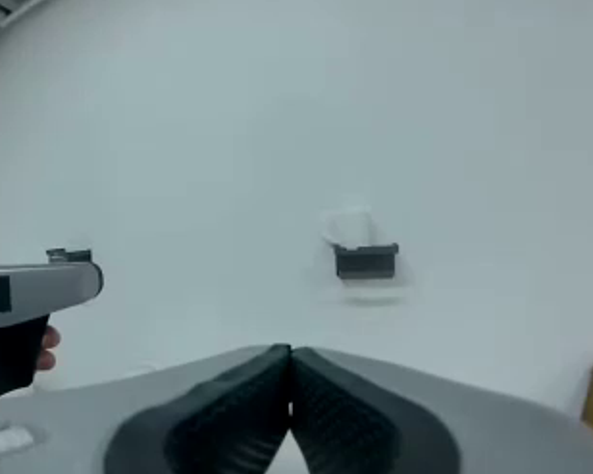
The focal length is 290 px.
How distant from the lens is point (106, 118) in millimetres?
1008

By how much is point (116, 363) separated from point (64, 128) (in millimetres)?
1080

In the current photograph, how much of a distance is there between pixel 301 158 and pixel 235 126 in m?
0.253

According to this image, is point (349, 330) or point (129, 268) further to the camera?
point (129, 268)

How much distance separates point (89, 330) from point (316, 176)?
1140 millimetres

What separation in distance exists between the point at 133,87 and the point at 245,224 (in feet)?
2.442

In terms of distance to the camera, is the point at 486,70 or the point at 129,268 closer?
the point at 486,70

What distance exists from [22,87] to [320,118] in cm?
174.0

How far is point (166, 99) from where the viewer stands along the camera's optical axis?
3.114 ft

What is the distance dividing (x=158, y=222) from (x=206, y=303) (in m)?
0.335

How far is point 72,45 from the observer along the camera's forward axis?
41.25 inches

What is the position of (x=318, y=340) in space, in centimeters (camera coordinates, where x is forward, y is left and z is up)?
(89.3, -7.0, -32.3)

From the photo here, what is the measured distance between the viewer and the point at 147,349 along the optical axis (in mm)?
1014

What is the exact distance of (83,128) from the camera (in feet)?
3.396

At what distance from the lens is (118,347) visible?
1042 mm

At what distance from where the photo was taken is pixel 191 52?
92.3 cm

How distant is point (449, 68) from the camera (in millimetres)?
770

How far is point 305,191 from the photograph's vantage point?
2.869ft

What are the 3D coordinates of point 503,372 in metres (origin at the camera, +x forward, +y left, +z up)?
(0.791, -0.657, -0.443)

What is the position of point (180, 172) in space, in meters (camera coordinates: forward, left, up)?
(0.950, 0.407, 0.221)
